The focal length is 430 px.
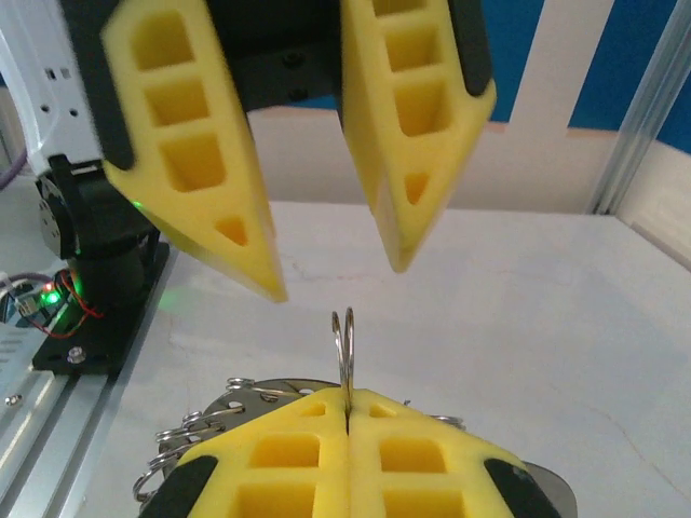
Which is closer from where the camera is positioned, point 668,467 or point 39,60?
point 39,60

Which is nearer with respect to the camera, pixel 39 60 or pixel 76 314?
pixel 39 60

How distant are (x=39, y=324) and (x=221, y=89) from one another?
0.393 m

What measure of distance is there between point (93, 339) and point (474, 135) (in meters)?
0.385

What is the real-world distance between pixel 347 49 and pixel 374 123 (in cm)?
2.5

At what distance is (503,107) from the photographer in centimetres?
68.0

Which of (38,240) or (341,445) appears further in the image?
(38,240)

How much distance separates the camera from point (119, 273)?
1.251ft

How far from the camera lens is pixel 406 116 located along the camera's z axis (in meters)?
0.090

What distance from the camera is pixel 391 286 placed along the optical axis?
49.8 cm

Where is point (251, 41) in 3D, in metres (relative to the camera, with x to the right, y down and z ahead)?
(-0.026, -0.062, 0.119)

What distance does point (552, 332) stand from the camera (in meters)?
0.454

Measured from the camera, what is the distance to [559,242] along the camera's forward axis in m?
0.634

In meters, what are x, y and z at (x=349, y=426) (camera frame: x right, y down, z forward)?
(0.001, 0.029, 0.074)

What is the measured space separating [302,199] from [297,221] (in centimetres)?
13.0

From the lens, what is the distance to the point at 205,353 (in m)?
0.379

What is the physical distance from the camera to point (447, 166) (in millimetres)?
84
